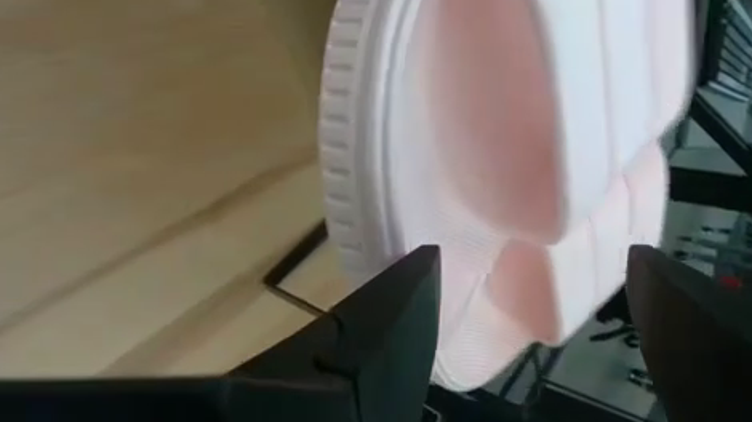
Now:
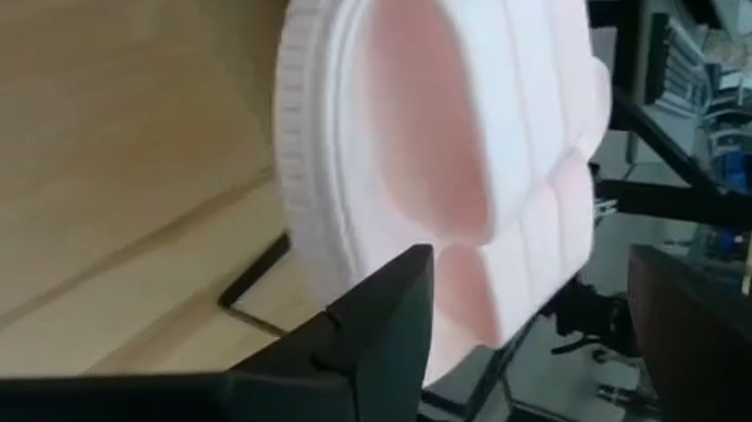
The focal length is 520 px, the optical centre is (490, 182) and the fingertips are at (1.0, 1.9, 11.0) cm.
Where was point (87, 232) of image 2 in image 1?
[126, 212]
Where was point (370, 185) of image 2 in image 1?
[424, 176]
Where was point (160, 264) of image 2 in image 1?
[206, 244]
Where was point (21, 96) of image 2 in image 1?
[66, 68]
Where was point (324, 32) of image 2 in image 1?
[383, 2]
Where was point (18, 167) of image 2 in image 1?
[62, 142]
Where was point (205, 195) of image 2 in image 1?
[251, 175]
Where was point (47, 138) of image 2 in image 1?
[91, 112]
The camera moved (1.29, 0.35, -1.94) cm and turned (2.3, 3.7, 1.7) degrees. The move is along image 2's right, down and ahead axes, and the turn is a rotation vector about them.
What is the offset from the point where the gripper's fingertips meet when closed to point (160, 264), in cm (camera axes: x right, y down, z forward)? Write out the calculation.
Match in image 1: (206, 244)
Lens distortion: small
Without the rotation = (206, 244) rotated by (-2.3, -3.7, -1.7) degrees = (161, 277)
Shift in y = 277 − 264 = 13 px
Pixels from centre = 277 − 182 = 95 px
Depth = (focal length × move down − pixels from centre × move ahead) / shift = (520 × 0.35 − 95 × (-1.94)) / 13 = (182 − (-184.3)) / 13 = 366.3 / 13 = 28.2 cm
Right of the camera ≈ -18.1 cm
Down from the camera ≈ 4.5 cm
From the fingertips = (right, down, depth) − fingertips = (-18.1, 4.5, 28.2) − (1.0, 1.9, 11.0) = (-19.1, 2.6, 17.2) cm
Between the fingers? no
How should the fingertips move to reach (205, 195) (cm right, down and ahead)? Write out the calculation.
Match in image 1: (251, 175)
Lens distortion: small
Without the rotation = (251, 175) rotated by (-2.3, -3.7, -1.7) degrees = (209, 204)
Shift in y = 204 − 195 = 9 px, too small to triangulate
Depth by eye ≈ 30.5 cm
Right of the camera ≈ -16.9 cm
Down from the camera ≈ 0.8 cm
From the fingertips = (right, down, depth) − fingertips = (-16.9, 0.8, 30.5) − (1.0, 1.9, 11.0) = (-17.9, -1.1, 19.5) cm
Between the fingers? no
